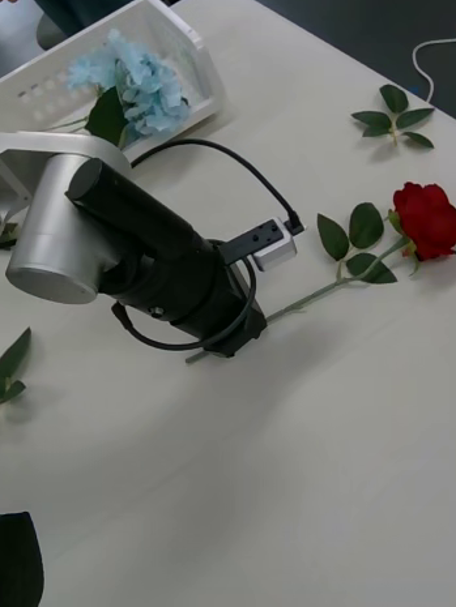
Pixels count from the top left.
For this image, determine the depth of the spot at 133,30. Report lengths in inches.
34.8 inches
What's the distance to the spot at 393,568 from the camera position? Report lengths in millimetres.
422 millimetres
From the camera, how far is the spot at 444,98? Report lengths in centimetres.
171.2 centimetres
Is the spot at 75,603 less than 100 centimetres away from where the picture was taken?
yes
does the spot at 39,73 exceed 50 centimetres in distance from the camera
yes
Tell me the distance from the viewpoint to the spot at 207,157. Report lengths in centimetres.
76.9 centimetres
